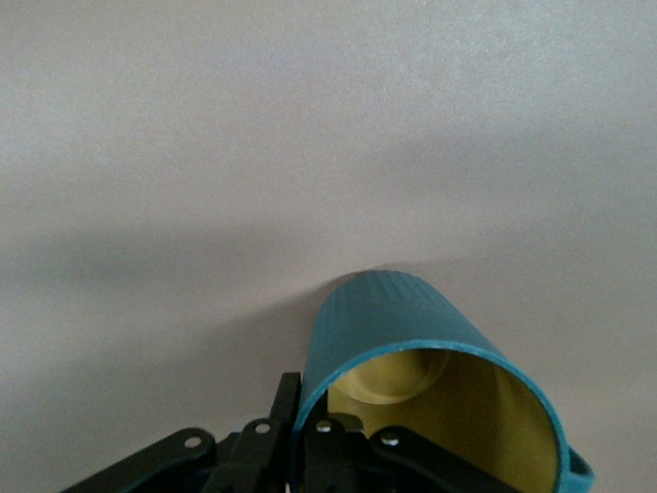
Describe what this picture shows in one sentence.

A black gripper holds a tilted blue cup with a yellow inside against a plain grey surface.

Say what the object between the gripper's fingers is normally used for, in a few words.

Holding drinks

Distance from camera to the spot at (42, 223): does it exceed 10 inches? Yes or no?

no

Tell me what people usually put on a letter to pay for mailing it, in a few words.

A postage stamp

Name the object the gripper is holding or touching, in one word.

Cup

